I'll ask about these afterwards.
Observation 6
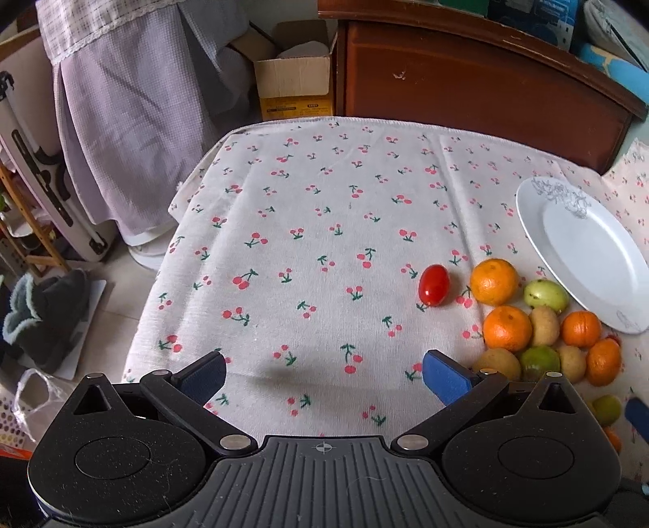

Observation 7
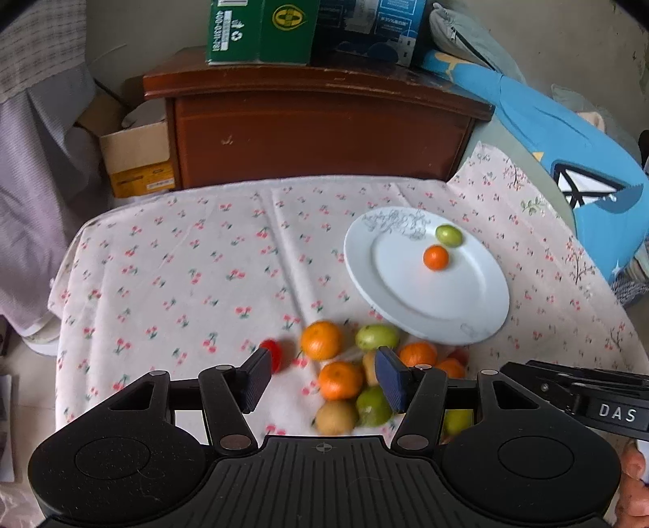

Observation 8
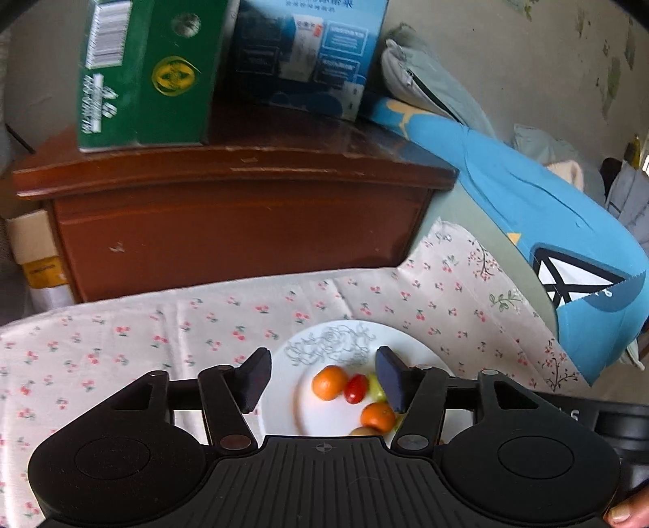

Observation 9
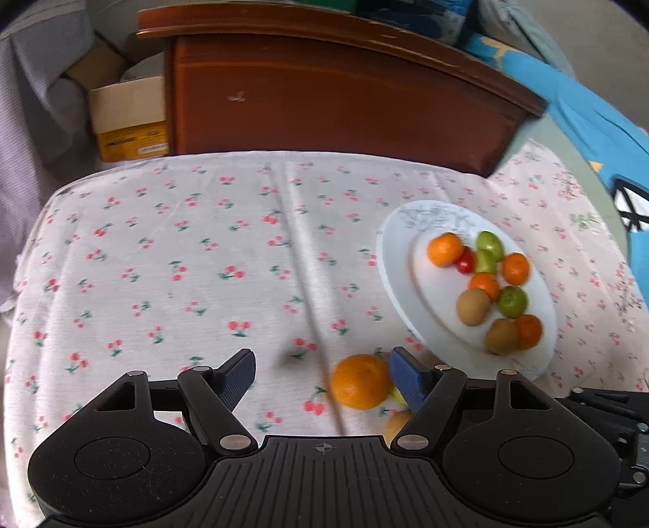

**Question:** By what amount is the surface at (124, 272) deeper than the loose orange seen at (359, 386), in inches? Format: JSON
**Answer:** {"result_in": 1.3}

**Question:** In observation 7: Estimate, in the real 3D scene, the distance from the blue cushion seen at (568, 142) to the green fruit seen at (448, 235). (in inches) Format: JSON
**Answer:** {"result_in": 9.0}

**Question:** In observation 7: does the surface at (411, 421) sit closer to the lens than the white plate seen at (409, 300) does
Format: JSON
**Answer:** {"result": true}

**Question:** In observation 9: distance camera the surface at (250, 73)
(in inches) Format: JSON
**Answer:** {"result_in": 8.9}

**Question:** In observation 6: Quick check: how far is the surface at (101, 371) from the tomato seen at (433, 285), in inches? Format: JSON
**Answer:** {"result_in": 25.0}

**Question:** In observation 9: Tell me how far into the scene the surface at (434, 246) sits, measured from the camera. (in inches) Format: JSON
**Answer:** {"result_in": 9.7}

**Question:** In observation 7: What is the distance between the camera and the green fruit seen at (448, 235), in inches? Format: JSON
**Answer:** {"result_in": 13.8}

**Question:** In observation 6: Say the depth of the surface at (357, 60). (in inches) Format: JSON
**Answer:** {"result_in": 11.2}

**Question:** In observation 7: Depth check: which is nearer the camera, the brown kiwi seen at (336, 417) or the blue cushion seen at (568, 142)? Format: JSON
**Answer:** {"result": "brown kiwi"}

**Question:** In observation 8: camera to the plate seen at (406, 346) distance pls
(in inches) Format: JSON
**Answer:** {"result_in": 12.6}

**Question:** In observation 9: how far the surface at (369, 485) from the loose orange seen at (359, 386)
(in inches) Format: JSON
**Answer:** {"result_in": 4.4}

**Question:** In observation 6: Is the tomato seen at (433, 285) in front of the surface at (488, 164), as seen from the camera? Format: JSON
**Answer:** {"result": true}

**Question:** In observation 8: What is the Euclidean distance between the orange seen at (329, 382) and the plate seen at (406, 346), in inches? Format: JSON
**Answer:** {"result_in": 4.5}

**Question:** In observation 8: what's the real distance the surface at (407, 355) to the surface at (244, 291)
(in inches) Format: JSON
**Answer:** {"result_in": 7.7}

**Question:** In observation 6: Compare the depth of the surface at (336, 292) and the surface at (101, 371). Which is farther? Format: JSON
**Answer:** {"result": "surface at (101, 371)"}

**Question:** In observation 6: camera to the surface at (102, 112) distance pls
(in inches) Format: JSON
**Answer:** {"result_in": 13.0}

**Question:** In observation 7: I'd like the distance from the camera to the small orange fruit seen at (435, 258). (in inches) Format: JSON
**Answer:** {"result_in": 12.8}

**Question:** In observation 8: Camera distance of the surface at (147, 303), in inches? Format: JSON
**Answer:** {"result_in": 11.2}

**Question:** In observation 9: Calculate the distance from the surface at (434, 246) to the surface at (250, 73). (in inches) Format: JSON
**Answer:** {"result_in": 9.1}

